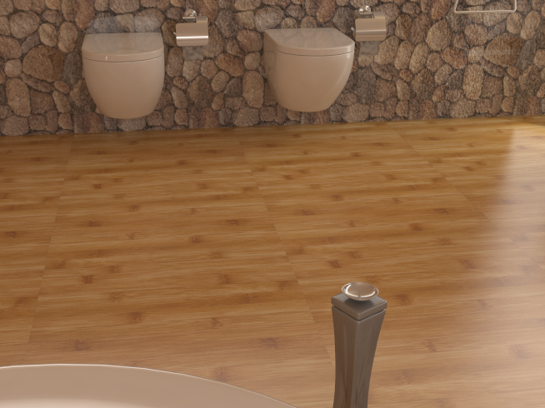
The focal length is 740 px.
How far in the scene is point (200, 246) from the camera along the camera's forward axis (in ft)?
8.64

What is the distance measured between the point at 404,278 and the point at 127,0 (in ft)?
6.64

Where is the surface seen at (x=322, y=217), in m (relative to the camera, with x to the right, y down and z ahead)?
(0.19, 0.05, 2.89)

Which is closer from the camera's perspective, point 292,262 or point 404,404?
point 404,404

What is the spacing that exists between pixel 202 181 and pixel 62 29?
1098 millimetres

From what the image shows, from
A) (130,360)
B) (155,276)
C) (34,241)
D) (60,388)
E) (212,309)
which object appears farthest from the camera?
(34,241)

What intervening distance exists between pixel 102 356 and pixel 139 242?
2.35 ft

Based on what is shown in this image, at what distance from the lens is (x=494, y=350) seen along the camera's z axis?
2077 mm

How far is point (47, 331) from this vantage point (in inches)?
82.7

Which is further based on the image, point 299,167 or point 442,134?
point 442,134

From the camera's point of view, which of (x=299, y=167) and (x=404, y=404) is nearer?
(x=404, y=404)

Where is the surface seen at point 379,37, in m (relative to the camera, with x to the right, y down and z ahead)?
(0.52, -0.82, 3.73)

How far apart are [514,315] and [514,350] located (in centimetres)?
19

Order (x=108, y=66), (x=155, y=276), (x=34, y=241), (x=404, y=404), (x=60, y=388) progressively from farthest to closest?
(x=108, y=66) > (x=34, y=241) > (x=155, y=276) > (x=404, y=404) > (x=60, y=388)

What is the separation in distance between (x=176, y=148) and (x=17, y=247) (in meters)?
1.20

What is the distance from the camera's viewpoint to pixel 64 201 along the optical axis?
9.80ft

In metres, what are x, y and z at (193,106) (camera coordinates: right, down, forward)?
(-0.41, -0.50, 3.85)

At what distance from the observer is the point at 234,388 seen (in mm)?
778

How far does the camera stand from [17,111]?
3696 millimetres

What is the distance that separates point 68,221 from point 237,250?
2.28ft

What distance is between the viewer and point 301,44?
134 inches

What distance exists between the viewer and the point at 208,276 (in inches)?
95.9

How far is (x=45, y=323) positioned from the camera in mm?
2142
